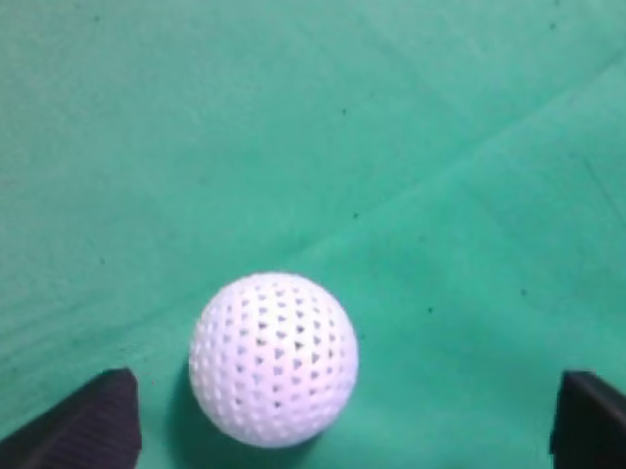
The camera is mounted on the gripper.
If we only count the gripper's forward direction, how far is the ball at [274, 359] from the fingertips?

Roughly 1.1 centimeters

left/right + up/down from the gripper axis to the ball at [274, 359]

Left: 1.6 centimeters; up: 0.6 centimeters

